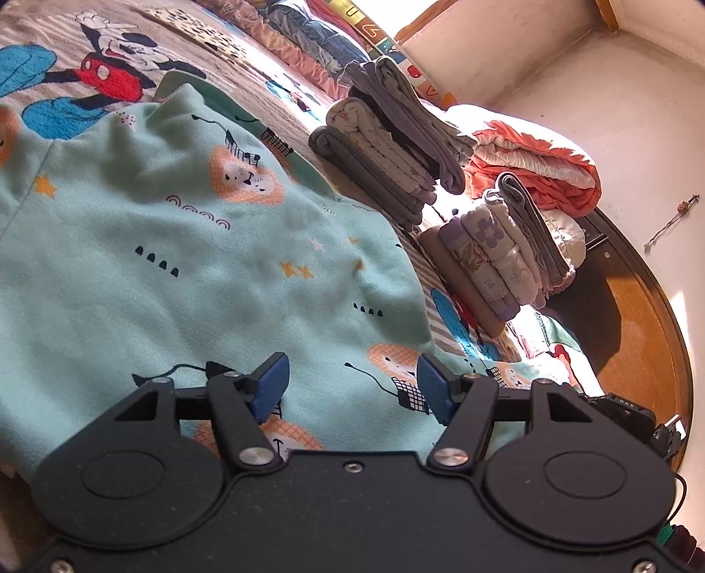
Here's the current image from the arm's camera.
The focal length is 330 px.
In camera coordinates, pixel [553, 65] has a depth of 121.9 centimeters.
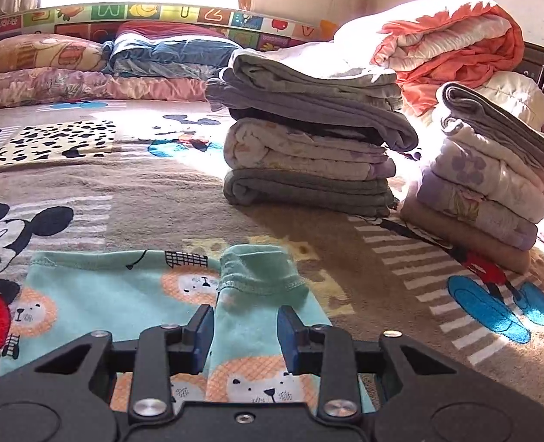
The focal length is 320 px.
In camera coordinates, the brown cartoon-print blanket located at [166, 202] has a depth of 38.4 centimeters.
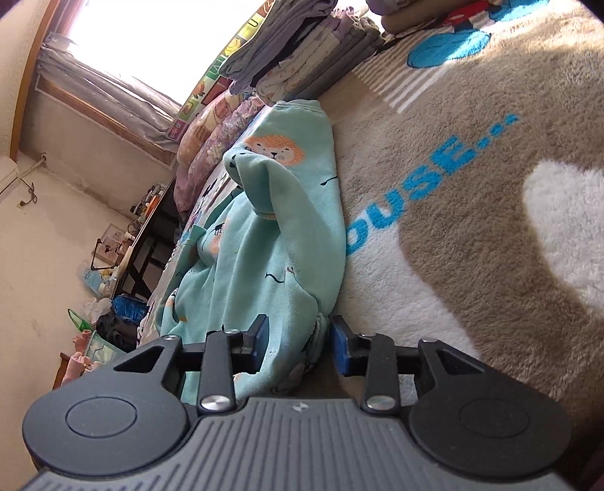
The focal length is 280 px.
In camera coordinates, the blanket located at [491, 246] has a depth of 10.9 centimeters.
